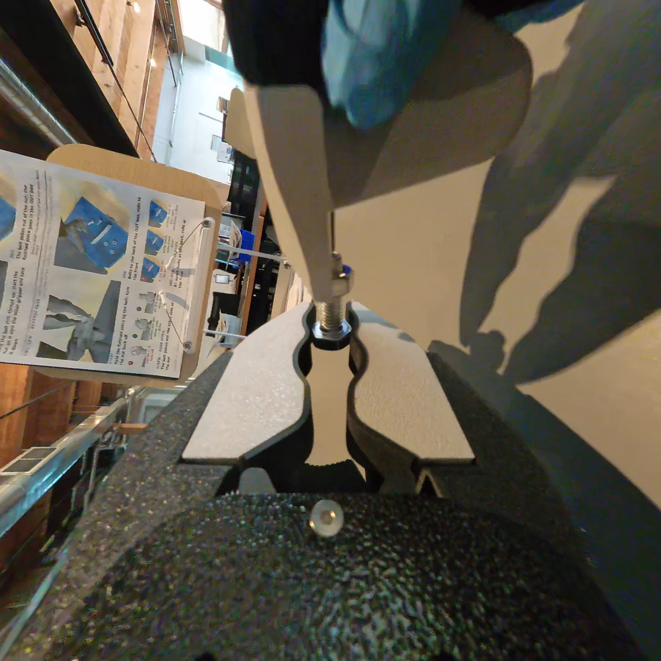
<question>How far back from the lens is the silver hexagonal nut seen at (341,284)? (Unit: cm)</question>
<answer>9.5 centimeters.</answer>
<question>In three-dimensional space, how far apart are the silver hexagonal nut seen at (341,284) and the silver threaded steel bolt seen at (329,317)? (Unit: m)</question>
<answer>0.017 meters.</answer>
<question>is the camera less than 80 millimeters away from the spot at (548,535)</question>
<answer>Yes.</answer>
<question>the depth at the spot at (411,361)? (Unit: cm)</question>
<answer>9.0 centimeters.</answer>
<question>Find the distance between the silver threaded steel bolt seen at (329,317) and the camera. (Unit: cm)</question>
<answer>10.7 centimeters.</answer>
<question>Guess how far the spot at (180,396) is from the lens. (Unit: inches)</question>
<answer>3.1 inches.</answer>
